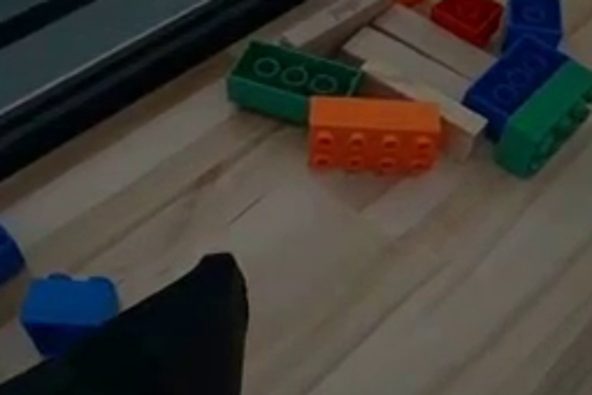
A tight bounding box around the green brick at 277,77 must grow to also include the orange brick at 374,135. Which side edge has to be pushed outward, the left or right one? right
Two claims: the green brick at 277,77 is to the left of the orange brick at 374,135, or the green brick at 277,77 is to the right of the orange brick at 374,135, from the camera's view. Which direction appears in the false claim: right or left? right
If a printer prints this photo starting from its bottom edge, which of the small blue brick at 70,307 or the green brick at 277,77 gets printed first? the small blue brick
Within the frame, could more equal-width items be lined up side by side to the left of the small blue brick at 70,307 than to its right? no
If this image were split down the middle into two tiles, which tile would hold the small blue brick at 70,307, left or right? left
